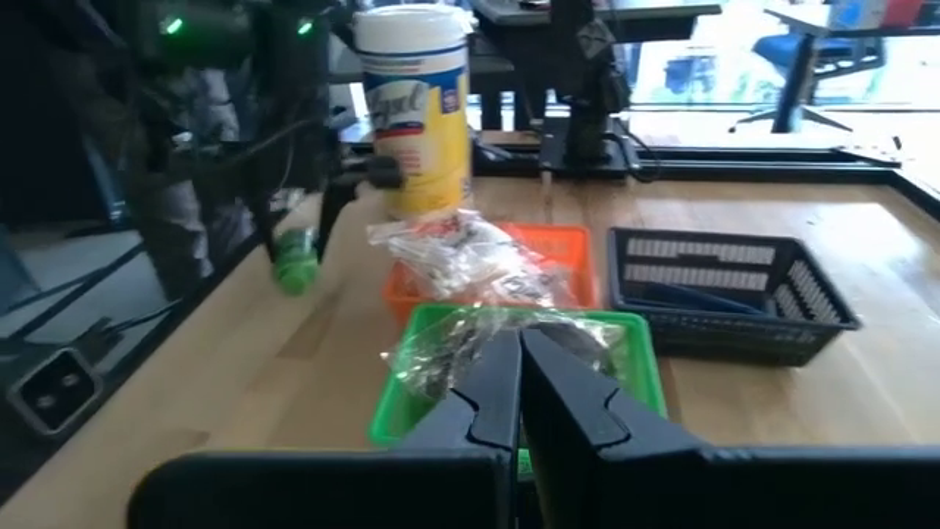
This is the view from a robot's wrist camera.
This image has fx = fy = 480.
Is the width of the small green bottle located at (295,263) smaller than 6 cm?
Yes.
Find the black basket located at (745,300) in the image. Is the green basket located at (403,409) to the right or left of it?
left
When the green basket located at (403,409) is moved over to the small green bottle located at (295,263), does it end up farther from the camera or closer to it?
farther
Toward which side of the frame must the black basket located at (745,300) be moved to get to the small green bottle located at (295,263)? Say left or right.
left
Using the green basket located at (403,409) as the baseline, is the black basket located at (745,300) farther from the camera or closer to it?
farther
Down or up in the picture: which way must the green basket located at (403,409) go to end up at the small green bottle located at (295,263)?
up
